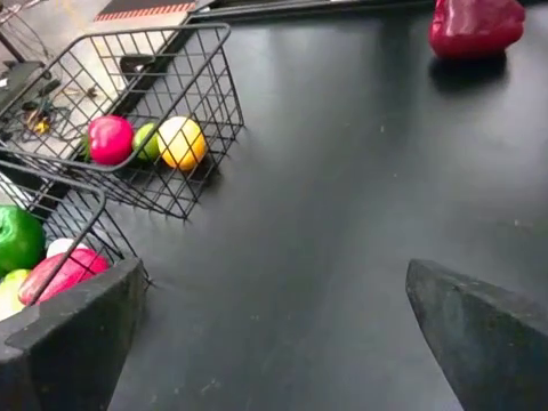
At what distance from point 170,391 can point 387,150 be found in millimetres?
313

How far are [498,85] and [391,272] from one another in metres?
0.246

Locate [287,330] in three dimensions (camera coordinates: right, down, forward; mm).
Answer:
(10, 105, 312)

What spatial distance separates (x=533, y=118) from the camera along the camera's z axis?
0.371m

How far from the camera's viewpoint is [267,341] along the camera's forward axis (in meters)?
0.310

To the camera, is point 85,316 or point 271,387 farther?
point 271,387

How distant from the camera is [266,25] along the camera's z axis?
0.626 meters

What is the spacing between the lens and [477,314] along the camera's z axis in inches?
3.20

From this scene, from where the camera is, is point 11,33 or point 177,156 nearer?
point 177,156

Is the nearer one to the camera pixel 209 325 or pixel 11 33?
pixel 209 325

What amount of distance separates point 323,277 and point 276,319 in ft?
0.180

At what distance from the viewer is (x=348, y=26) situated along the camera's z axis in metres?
0.553

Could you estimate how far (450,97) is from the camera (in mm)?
416

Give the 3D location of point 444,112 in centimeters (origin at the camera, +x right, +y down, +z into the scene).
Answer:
(18.0, -9.8, 40.6)

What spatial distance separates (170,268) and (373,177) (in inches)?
9.07

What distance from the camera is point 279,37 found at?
1.948 feet

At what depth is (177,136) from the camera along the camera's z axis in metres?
0.424

